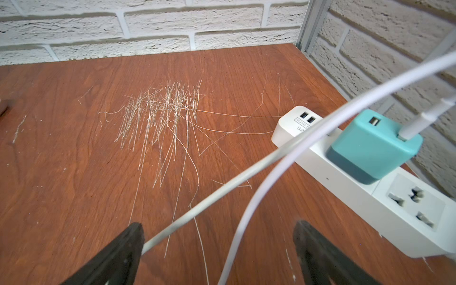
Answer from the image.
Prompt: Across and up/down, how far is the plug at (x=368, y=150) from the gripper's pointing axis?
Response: right by 0.123 m, up by 0.021 m

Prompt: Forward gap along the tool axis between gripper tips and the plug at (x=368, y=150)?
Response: about 0.054 m

